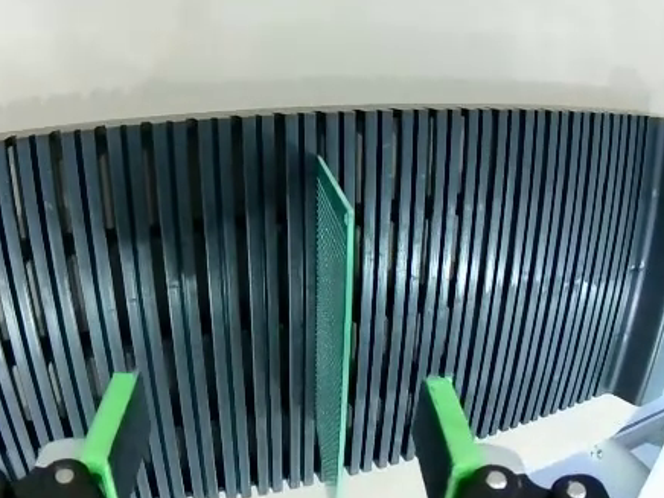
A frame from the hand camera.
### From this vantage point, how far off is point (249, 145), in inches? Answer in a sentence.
From where the picture was taken, point (249, 145) is about 7.5 inches away.

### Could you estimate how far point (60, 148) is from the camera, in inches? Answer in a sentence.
The distance between the camera and point (60, 148) comes out to 6.8 inches.

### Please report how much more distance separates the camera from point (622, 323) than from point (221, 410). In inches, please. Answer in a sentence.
Compared with point (221, 410), point (622, 323) is farther from the lens by 3.4 inches.

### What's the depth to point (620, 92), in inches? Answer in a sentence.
Point (620, 92) lies at roughly 10.9 inches from the camera.

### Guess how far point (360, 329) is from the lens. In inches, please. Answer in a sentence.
Point (360, 329) has a depth from the camera of 9.3 inches.

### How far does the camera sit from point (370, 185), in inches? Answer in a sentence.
By my estimate, point (370, 185) is 8.4 inches from the camera.

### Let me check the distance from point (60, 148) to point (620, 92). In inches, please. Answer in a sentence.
In the real scene, point (60, 148) and point (620, 92) are separated by 11.4 inches, point to point.

